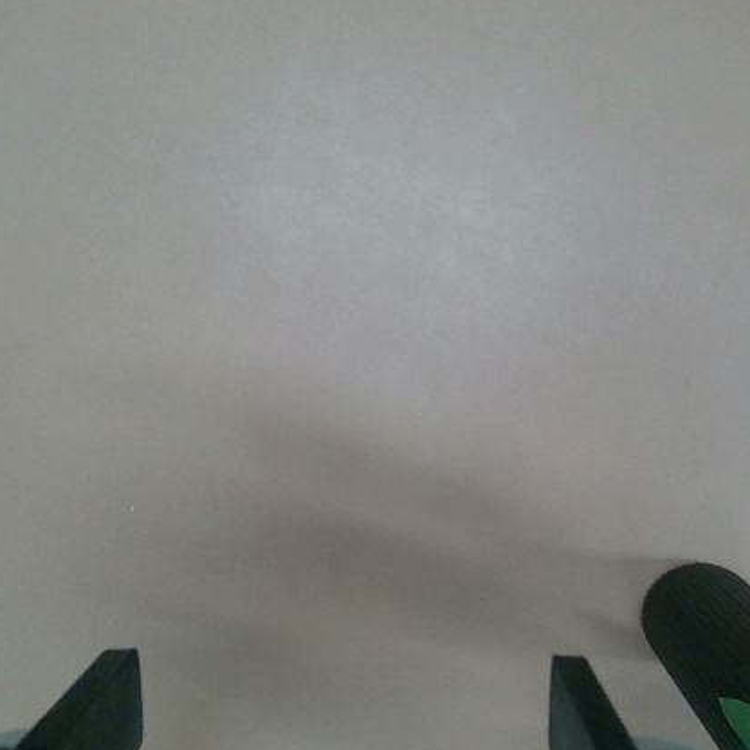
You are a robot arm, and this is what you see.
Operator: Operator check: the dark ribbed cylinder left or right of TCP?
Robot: Right.
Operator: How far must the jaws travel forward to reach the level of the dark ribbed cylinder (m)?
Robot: 0.289 m.
